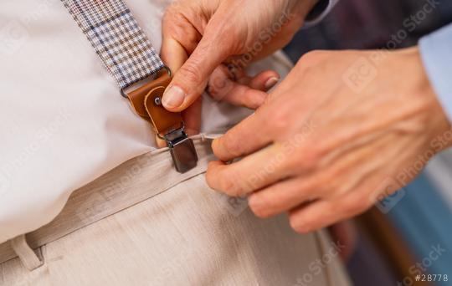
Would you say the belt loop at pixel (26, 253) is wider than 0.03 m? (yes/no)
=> No
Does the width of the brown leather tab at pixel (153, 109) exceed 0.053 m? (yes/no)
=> No
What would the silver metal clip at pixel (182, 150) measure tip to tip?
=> Approx. 0.032 m
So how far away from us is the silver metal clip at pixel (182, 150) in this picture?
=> Approx. 0.522 m
